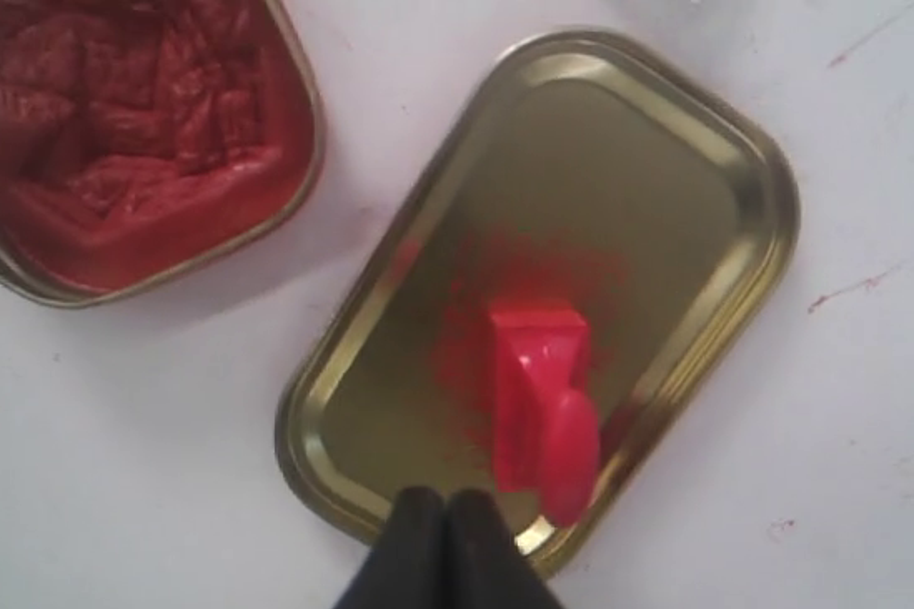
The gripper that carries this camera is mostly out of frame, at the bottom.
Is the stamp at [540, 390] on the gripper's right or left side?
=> Right
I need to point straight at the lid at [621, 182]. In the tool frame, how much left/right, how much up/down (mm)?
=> 44 mm right, 45 mm up
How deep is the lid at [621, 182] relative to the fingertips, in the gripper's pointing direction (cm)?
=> 9.9 cm
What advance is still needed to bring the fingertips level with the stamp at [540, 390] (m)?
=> 0.050 m
